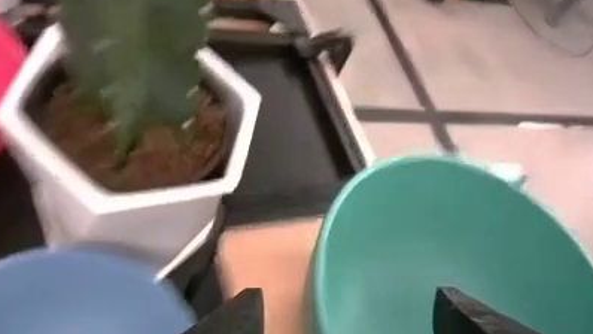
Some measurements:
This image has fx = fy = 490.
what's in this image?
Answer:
A blurry wrist-camera view of a teal-green bowl beside a cactus-like plant in a white hexagonal pot, with a blue rounded object at the lower left and pale tiles behind.
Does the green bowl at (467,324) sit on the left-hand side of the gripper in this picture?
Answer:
no
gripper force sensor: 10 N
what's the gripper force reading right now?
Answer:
10 N
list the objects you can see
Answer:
potted cactus, green bowl, blue round object, black tray, gripper tips
